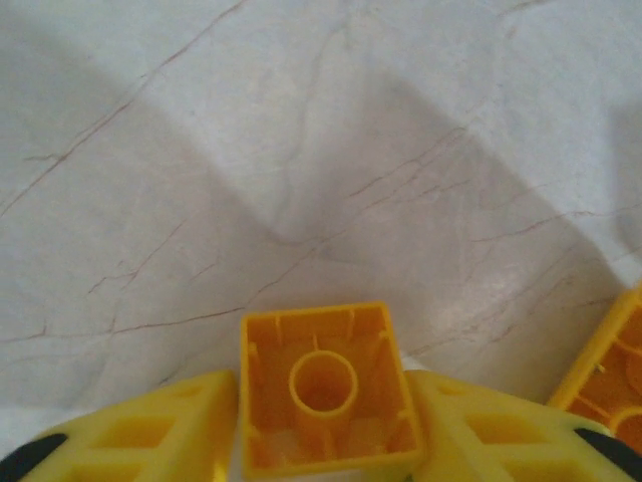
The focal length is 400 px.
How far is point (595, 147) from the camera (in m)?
0.096
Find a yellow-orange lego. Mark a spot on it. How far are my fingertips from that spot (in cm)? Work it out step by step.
Where the fingertips would meet: pixel (318, 391), depth ≈ 9.3 cm
Yellow-orange lego: pixel (326, 402), depth ≈ 8.9 cm
Ahead = object depth − fingertip depth = 8.9 − 9.3 = -0.4 cm
Right of the fingertips ≈ 0.2 cm
Down from the fingertips ≈ 0.1 cm
Total distance = √(ahead² + right² + down²) = √((-0.4)² + 0.2² + 0.1²) = 0.5 cm
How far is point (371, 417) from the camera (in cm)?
8.5
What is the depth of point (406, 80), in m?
0.089
